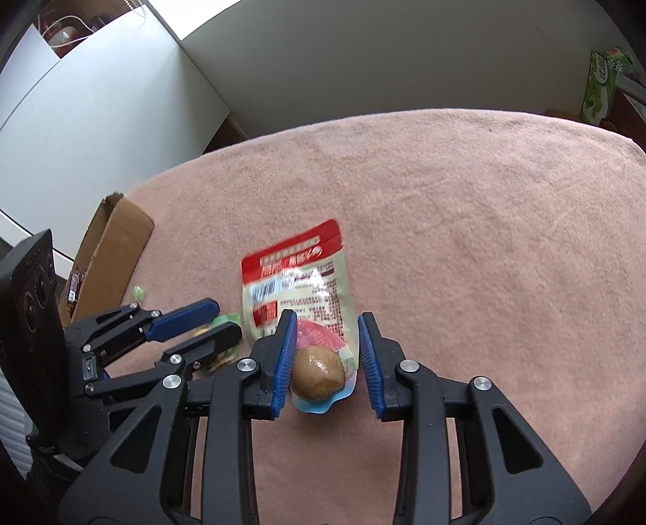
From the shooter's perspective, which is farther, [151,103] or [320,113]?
[320,113]

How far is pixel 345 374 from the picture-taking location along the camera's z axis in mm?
113

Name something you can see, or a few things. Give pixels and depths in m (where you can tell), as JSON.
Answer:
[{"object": "blue-rimmed blister pack", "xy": [318, 374], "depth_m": 0.104}, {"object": "red-and-white flat foil pouch", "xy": [299, 279], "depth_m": 0.149}, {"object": "wrapped bar", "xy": [74, 285]}]

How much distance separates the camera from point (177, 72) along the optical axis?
1.514 ft

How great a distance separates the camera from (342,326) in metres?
0.131

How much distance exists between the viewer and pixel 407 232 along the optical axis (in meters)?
0.141

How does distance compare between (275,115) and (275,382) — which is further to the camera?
(275,115)

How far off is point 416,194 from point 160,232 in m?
0.280

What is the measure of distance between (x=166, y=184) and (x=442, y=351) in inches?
15.34

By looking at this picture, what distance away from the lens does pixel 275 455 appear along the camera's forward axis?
0.107 m

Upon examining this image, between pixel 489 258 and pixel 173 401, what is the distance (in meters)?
0.154

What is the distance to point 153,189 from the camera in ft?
1.076

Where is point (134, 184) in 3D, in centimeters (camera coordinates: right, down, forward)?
(-43.7, -16.1, 43.2)

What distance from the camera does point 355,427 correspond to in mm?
103

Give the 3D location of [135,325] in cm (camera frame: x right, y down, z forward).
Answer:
(-12.9, 4.9, 12.8)

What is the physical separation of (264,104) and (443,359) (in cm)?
78.5

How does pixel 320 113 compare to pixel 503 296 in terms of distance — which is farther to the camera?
pixel 320 113

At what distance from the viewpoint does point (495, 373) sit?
8.9 centimetres
